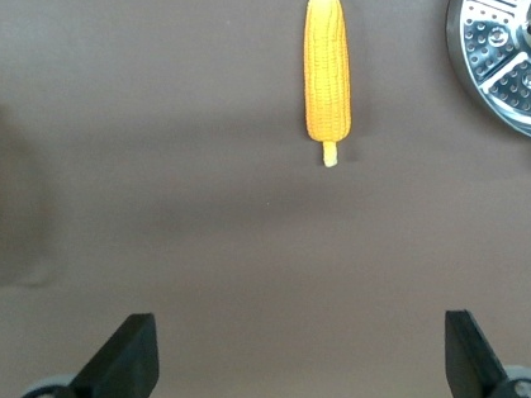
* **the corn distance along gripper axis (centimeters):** 36
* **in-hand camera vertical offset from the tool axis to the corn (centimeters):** up: 12
